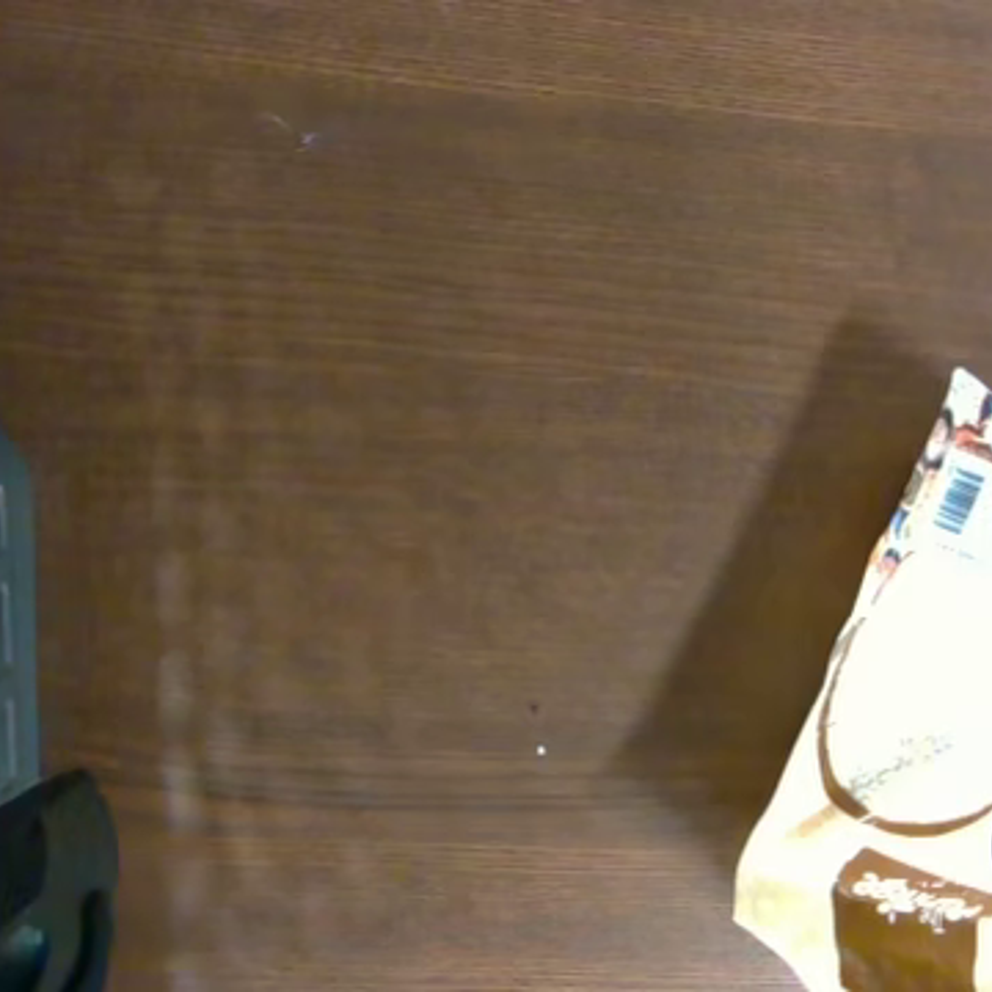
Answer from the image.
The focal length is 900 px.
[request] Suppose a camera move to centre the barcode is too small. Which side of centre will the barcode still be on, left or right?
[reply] right
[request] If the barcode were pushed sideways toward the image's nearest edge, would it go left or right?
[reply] right
